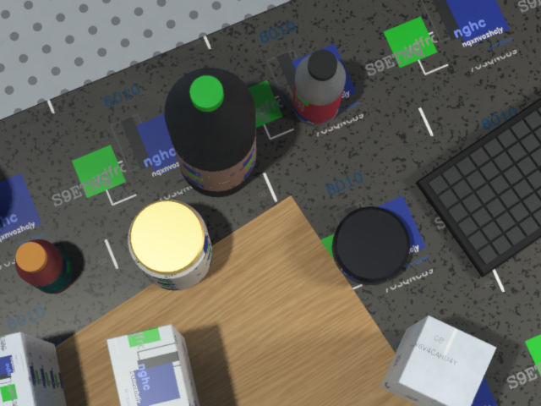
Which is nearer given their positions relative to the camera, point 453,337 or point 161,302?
point 453,337

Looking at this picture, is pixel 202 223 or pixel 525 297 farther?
pixel 525 297

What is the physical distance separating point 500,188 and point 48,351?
53.1 centimetres

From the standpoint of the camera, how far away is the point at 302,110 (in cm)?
144.0

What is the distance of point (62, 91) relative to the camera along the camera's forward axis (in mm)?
2416

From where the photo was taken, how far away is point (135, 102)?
1496mm

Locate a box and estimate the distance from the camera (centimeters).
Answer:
(438,365), 125.3 centimeters

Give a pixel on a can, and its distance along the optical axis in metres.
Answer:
(370,245), 1.434 metres

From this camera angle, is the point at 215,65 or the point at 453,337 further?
the point at 215,65

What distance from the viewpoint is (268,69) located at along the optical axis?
1.50 meters

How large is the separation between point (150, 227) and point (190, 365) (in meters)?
0.20

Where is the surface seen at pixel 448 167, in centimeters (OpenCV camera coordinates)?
(20.1, -4.1, 147.2)

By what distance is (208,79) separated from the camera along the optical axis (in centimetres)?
118.1

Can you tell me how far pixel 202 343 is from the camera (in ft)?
4.76

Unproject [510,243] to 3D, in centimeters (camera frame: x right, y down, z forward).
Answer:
(26.9, 4.5, 145.8)

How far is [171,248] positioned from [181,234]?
0.056ft

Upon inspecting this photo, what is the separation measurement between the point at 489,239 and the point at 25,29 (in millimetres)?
1260

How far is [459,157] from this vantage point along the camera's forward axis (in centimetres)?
147.3

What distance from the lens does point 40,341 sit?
135.1cm
